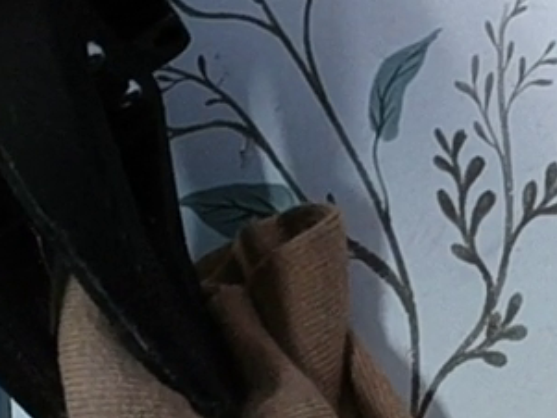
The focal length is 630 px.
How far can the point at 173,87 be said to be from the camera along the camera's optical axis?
0.555 ft

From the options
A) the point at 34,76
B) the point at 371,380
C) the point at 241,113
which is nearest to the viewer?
the point at 34,76

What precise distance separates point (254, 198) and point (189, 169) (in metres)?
0.022

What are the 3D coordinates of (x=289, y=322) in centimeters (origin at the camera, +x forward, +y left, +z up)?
(10.8, -0.2, -2.0)

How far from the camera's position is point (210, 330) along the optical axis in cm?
10.2

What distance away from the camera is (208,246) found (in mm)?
146

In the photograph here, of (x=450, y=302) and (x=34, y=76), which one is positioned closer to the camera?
(x=34, y=76)

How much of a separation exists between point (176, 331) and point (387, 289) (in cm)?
4.8

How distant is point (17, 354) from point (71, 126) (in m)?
0.036

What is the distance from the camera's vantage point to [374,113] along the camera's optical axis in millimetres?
137

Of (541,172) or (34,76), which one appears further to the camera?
(541,172)

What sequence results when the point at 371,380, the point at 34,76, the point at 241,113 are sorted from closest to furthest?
the point at 34,76 → the point at 371,380 → the point at 241,113

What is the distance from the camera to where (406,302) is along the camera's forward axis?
120mm

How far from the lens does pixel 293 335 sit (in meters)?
0.108

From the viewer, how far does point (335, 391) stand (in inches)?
4.28

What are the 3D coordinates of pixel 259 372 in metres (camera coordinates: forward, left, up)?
(0.101, 0.003, -0.027)

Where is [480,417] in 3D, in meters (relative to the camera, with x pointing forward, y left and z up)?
(0.106, -0.037, -0.038)

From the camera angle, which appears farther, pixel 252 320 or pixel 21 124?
pixel 252 320

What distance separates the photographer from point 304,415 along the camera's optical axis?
9.4 centimetres

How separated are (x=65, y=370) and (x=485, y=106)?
0.095 metres

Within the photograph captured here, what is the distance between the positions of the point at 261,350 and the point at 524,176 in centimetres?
6.0

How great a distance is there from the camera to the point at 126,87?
0.125 metres

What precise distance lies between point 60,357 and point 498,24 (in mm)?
110
